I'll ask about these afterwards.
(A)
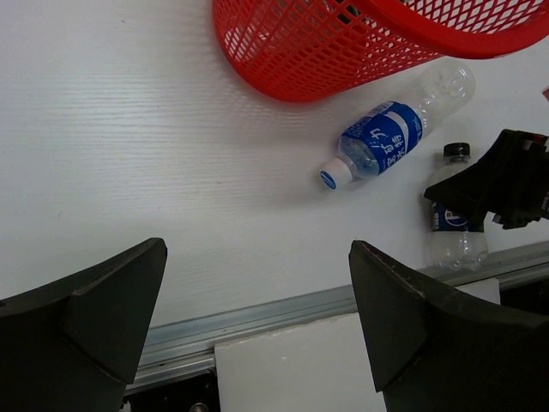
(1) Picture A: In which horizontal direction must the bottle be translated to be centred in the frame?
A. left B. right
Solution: A.
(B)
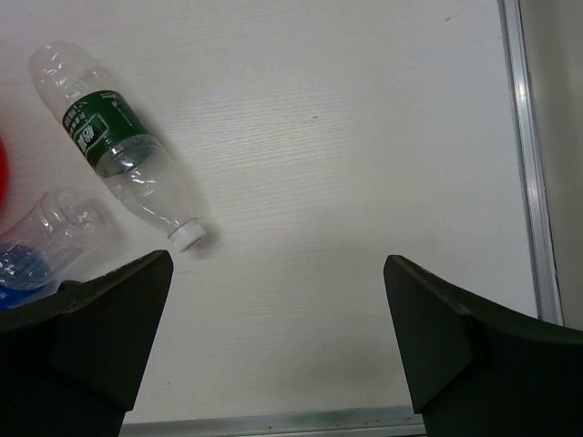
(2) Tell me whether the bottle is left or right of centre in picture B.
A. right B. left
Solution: B.
